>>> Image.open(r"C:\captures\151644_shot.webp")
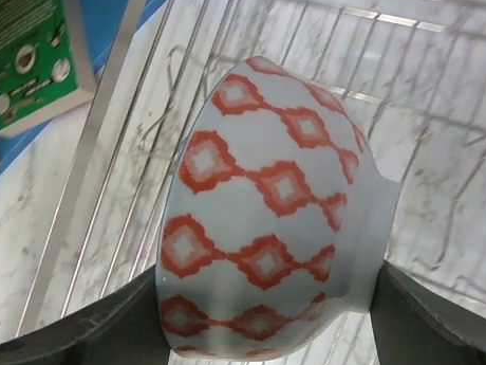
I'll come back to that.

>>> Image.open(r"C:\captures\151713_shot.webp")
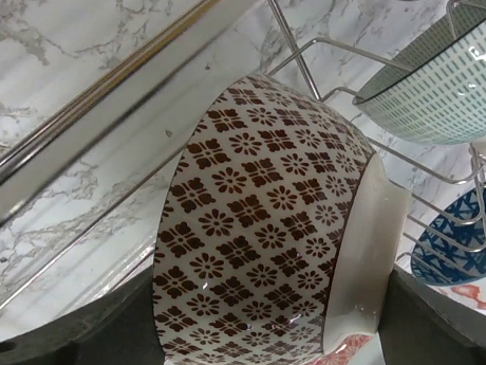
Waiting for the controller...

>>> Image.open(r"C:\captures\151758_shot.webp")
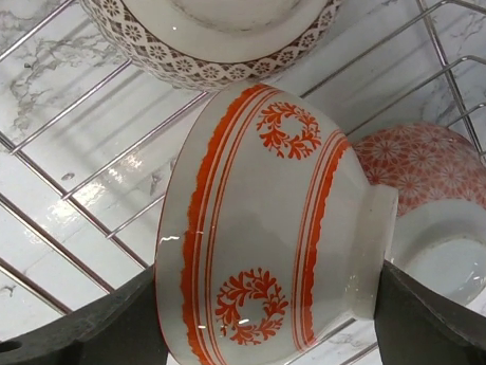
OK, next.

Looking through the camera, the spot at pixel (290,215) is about 11 cm away.
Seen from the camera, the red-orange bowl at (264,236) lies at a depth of 11 cm.
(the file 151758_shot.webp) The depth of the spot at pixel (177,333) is 12 cm.
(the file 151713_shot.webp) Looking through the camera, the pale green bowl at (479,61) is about 13 cm away.
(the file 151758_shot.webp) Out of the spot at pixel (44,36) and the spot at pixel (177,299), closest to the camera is the spot at pixel (177,299).
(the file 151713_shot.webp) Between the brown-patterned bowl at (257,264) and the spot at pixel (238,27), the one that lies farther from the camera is the spot at pixel (238,27).
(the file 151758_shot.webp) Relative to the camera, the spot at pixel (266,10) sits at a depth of 13 cm.
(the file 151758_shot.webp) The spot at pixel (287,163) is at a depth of 12 cm.
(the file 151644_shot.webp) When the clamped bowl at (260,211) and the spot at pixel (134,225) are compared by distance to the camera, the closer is the clamped bowl at (260,211).
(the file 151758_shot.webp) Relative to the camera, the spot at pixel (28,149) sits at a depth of 22 cm.
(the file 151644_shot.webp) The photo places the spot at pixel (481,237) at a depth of 28 cm.
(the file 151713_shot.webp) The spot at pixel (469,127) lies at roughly 15 cm from the camera.
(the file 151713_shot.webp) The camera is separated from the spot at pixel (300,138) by 12 cm.
